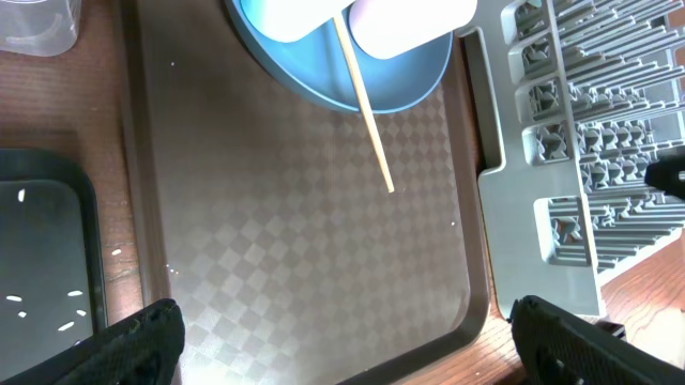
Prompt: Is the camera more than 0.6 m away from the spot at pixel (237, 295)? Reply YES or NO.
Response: NO

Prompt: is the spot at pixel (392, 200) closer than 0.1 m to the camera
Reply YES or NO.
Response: NO

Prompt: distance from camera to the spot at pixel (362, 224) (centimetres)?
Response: approx. 29.4 cm

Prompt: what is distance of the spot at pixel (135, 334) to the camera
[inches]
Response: approx. 3.0 in

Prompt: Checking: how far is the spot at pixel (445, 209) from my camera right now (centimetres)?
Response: approx. 34.8 cm

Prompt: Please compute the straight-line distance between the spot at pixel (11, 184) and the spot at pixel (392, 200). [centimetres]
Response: approx. 25.5 cm

